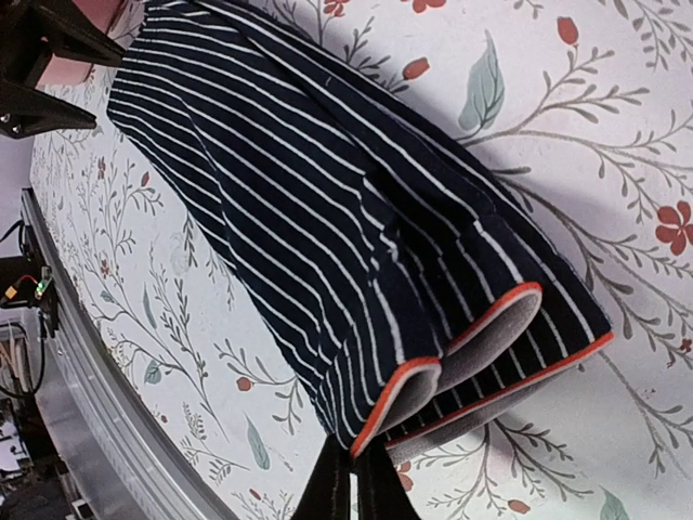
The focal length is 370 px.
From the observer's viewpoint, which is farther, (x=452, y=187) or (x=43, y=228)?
(x=43, y=228)

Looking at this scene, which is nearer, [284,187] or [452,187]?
[452,187]

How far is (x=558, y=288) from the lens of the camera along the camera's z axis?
0.244 feet

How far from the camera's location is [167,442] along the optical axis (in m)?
0.245

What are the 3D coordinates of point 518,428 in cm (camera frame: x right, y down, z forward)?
(5.2, 5.2, 9.7)

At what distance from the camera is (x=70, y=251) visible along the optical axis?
29.2 centimetres

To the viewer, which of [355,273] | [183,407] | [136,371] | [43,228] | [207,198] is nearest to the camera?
[355,273]

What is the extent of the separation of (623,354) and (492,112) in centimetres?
7.8

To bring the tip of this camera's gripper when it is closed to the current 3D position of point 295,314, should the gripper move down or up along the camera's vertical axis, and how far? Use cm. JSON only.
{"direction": "up", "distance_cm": 3.4}

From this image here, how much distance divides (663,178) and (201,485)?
1.022 feet

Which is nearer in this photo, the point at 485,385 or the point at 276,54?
the point at 485,385

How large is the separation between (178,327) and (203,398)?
0.134 feet

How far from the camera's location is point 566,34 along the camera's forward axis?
7.9cm

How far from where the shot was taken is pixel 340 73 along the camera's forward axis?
4.11 inches

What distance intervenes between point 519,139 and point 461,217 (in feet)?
0.111

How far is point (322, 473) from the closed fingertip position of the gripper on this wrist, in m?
0.024

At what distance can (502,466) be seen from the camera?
0.100 metres

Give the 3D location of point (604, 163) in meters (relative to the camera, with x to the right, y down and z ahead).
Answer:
(0.068, -0.025, 0.079)

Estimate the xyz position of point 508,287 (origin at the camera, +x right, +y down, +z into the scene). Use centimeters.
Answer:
(3.1, 0.6, 6.8)

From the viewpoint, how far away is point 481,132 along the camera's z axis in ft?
0.318

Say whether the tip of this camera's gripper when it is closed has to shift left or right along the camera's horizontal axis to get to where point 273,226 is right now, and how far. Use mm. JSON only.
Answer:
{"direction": "left", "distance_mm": 25}

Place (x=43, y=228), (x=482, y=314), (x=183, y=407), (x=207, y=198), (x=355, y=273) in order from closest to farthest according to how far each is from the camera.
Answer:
(x=482, y=314), (x=355, y=273), (x=207, y=198), (x=183, y=407), (x=43, y=228)

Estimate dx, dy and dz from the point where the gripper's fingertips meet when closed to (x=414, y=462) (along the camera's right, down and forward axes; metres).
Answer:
(0.022, 0.020, 0.023)

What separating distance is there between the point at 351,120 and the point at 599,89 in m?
0.070

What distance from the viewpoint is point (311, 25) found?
124mm

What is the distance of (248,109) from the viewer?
0.118 m

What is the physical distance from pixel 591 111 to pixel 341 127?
7.0cm
